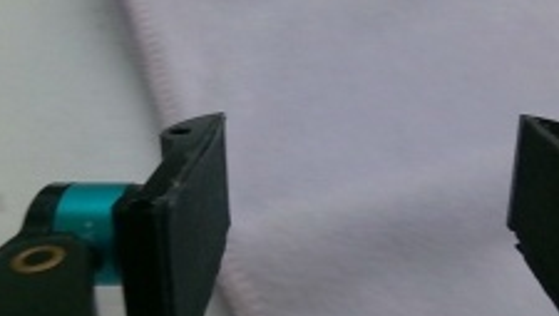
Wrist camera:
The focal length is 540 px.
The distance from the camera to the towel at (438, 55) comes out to 22 cm.
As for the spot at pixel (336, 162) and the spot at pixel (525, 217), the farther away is the spot at pixel (336, 162).
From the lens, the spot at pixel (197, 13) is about 20 cm away.
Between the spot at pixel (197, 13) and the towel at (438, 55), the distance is 10 cm.
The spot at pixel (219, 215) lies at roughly 9 cm from the camera.
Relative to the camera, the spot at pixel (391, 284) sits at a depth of 15 cm.
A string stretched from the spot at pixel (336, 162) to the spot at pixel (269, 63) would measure 5 cm.
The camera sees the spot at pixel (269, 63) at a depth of 19 cm.
